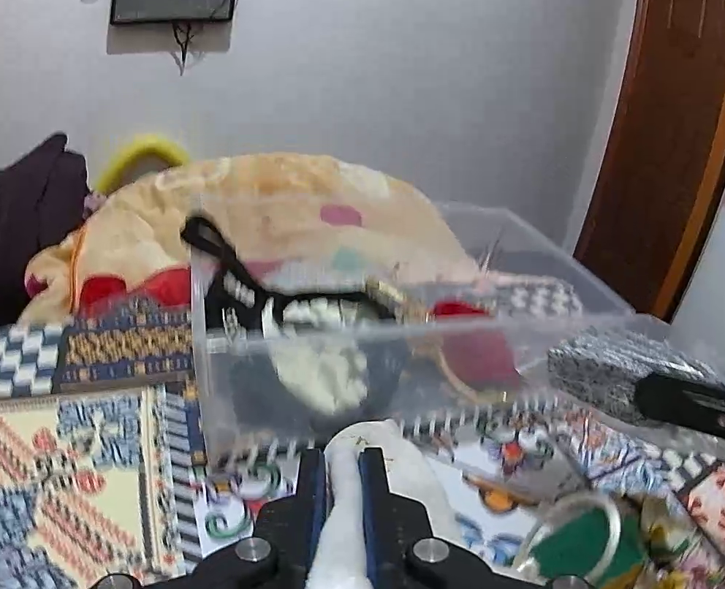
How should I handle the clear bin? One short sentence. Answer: Lift it by its rim with a firm grip and keep it level so nothing spills out.
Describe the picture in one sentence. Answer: A black gripper holds a soft white item in front of a clear plastic bin with a few things in it, on a colourful patterned cover, with a peach blanket and a pale wall behind.
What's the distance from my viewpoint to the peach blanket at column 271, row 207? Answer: 30.8cm or so.
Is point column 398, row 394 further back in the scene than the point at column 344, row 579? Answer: Yes
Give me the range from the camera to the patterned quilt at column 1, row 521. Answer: The patterned quilt at column 1, row 521 sits about 13.9cm away.
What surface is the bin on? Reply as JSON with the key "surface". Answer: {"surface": "colourful patterned fabric cover"}
